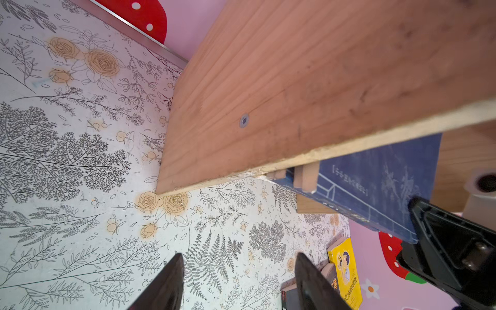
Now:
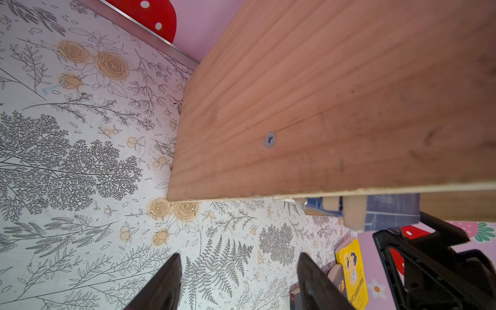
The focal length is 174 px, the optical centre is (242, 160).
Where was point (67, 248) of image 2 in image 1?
[51, 238]
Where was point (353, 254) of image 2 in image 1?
[345, 253]
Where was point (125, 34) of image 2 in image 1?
[116, 33]
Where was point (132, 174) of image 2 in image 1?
[120, 167]
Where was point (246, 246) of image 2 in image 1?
[236, 242]
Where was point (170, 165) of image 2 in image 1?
[159, 159]
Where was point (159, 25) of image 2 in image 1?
[150, 26]
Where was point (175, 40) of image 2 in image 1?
[166, 40]
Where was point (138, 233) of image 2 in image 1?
[125, 226]
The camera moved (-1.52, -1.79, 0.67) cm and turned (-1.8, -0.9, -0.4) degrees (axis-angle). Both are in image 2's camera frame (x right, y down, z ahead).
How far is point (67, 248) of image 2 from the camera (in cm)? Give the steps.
In image 1: (51, 238)
Lens distortion: small, but non-square pixels can throw off triangulation
Estimated depth ≈ 19.1 cm
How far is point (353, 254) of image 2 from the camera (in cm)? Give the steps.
In image 1: (345, 253)
Lens distortion: small, but non-square pixels can throw off triangulation
Estimated depth ≈ 59.5 cm
